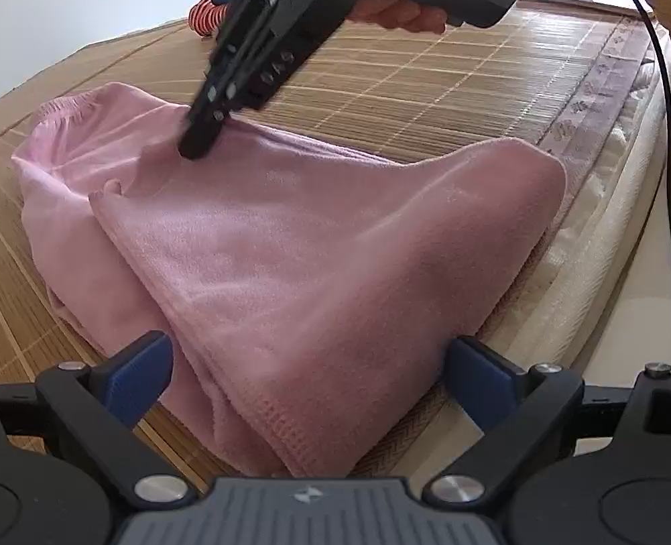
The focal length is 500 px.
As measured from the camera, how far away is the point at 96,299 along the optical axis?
0.689 feet

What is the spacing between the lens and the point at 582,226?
0.19 m

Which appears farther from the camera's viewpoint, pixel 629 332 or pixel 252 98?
pixel 252 98

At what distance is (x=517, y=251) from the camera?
0.537 ft

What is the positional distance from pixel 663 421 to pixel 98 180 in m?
0.37

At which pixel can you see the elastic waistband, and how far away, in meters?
(57, 109), 0.427 meters

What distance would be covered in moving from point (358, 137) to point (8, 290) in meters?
0.23

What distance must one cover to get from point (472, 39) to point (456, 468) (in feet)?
1.30

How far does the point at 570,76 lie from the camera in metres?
0.29

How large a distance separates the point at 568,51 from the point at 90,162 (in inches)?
15.40

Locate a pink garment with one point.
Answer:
(285, 259)

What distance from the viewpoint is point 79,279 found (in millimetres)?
222

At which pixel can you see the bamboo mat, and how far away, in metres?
[446,84], 0.323 metres

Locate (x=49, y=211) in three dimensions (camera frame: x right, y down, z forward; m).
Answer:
(-0.170, -0.033, 0.264)

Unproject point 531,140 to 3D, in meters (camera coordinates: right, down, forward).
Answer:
(0.104, -0.067, 0.244)

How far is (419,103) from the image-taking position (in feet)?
1.02

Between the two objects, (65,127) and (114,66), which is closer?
(65,127)

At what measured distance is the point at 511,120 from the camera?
10.42 inches

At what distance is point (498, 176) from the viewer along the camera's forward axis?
0.543 ft

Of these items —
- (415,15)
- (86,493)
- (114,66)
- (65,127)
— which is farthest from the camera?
(114,66)
